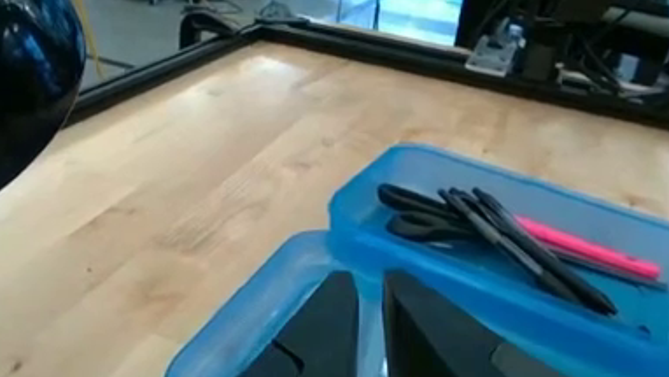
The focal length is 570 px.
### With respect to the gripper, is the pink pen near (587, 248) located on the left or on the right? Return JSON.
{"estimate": "right"}

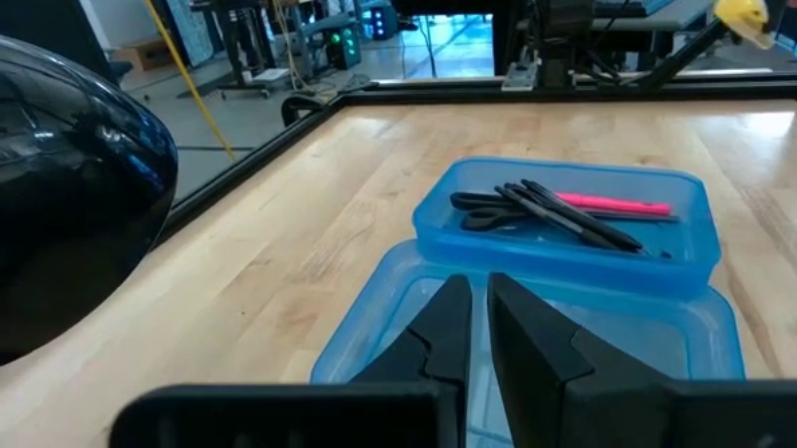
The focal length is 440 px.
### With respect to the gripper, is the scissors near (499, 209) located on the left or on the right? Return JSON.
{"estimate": "right"}

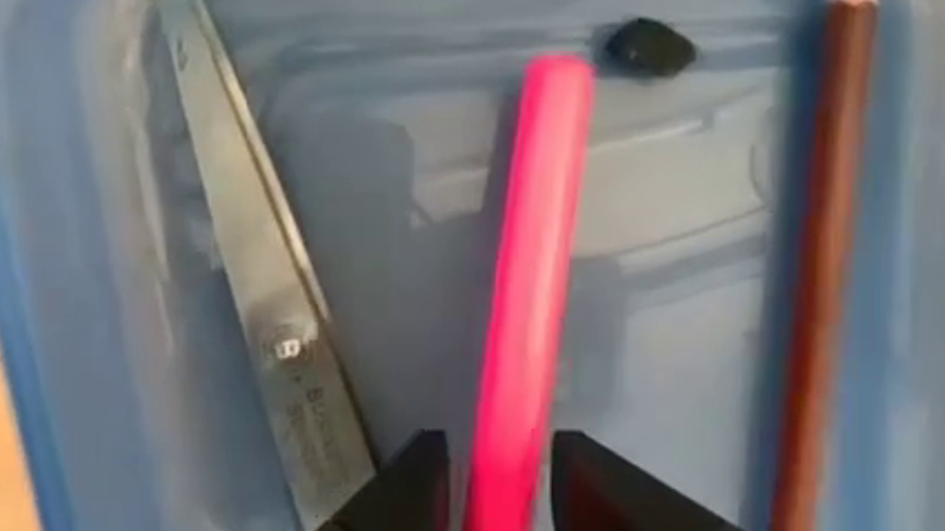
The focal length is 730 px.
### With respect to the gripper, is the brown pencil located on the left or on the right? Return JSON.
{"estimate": "right"}

